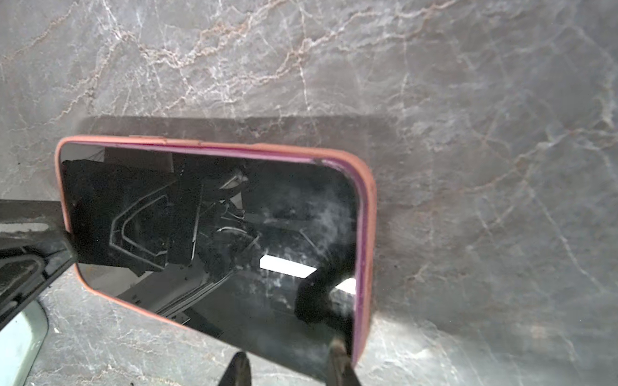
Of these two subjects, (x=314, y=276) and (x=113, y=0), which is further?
(x=113, y=0)

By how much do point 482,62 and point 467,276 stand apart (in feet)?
0.192

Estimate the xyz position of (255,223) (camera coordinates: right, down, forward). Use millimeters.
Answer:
(-18, 10, 107)

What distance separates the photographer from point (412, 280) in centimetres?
10.9

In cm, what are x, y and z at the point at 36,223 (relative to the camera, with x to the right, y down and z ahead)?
(-13.7, 1.4, 15.2)

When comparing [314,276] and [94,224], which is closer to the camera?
[314,276]

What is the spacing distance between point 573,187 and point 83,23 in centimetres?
19.1

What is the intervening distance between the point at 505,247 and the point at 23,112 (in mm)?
232

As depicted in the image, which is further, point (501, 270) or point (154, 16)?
point (154, 16)

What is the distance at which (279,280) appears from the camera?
108 millimetres

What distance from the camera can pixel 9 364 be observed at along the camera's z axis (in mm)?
228

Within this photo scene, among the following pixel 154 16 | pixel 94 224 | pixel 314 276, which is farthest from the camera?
pixel 94 224

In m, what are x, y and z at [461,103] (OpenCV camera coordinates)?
(0.043, -0.024, 0.093)

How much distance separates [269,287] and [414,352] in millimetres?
54

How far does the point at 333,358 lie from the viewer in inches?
3.53

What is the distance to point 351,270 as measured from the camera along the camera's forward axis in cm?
9.8

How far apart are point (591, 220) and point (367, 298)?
0.062 meters

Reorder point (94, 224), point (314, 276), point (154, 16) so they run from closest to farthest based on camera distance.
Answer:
point (314, 276) < point (154, 16) < point (94, 224)

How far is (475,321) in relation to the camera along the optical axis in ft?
0.343

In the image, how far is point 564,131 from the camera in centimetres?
8.7

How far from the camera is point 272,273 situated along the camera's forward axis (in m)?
0.108

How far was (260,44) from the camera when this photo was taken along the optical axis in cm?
11.0

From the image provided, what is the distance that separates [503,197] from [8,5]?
23.6cm
